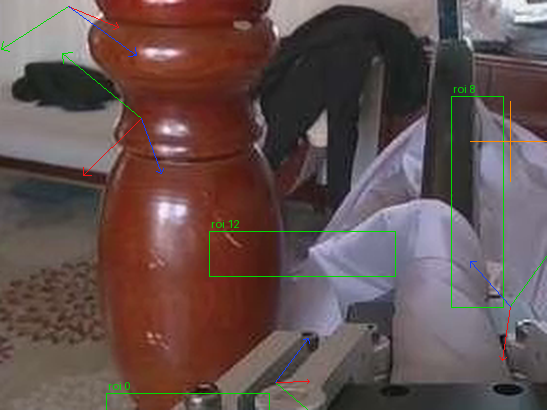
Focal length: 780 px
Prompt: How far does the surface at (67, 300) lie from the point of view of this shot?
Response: 2.78 m.

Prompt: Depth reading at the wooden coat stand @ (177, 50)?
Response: 0.29 m.

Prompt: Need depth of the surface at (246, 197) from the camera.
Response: 0.32 m.

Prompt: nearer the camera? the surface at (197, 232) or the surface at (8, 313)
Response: The surface at (197, 232).

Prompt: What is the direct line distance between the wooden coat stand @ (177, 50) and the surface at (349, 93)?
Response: 2.37 m.

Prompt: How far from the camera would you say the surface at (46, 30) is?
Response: 3.93 m.

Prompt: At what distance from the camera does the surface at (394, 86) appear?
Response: 2.81 m.

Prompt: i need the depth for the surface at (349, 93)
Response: 2.62 m.

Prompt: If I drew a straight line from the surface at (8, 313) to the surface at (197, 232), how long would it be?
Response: 2.54 m.

